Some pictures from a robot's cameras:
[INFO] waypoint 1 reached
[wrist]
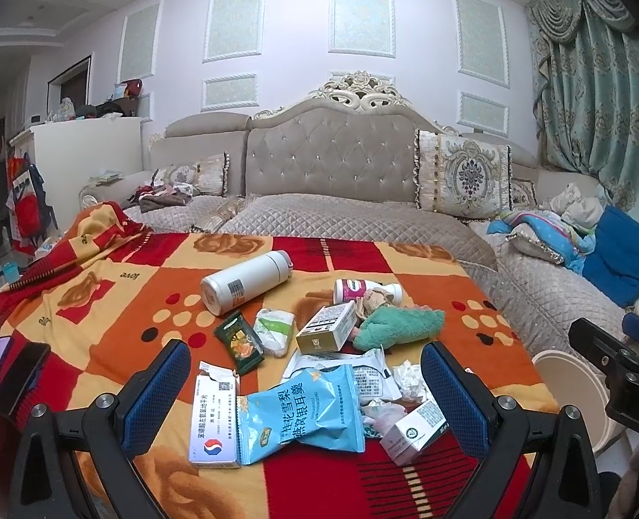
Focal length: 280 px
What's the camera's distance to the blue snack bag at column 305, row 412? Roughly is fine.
0.22 metres
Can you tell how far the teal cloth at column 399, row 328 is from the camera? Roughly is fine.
0.33 metres
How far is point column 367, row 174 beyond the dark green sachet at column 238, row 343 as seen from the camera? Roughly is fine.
1.31 metres
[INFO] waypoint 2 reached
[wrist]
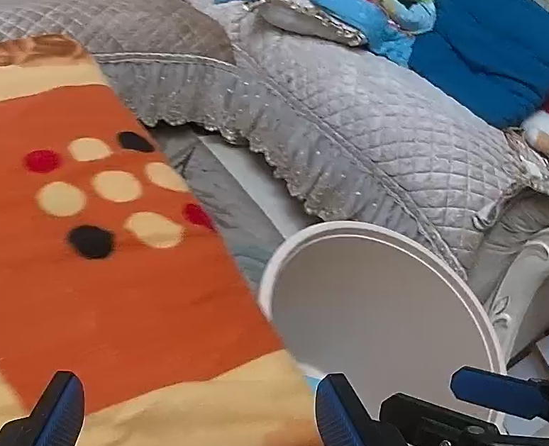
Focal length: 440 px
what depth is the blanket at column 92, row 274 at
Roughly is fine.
0.23 metres
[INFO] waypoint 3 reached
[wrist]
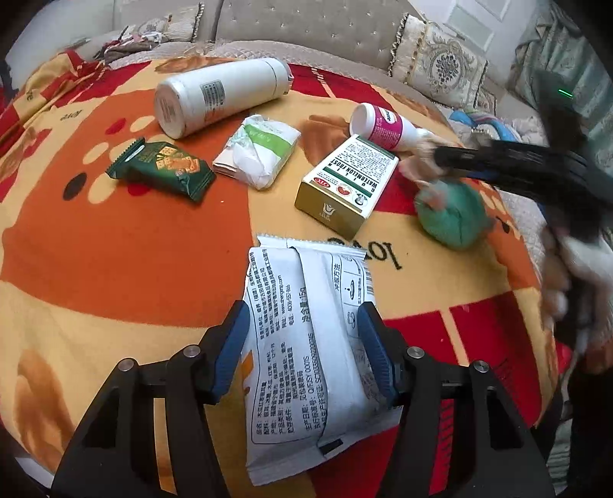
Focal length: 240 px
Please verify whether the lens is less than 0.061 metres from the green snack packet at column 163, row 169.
nope
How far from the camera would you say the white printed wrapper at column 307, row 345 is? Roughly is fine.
0.11 metres
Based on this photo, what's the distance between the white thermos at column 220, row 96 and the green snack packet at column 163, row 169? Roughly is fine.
0.09 metres
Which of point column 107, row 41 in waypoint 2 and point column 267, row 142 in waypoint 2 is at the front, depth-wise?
point column 107, row 41 in waypoint 2
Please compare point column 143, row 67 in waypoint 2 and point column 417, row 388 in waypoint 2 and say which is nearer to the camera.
point column 417, row 388 in waypoint 2
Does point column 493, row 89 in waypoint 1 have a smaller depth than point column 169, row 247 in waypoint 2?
nope
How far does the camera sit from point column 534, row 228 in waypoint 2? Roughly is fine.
0.61 metres
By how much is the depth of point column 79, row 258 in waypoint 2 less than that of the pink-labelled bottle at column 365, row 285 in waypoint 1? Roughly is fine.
0.19 metres
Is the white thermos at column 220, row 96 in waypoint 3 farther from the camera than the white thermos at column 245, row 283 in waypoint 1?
nope
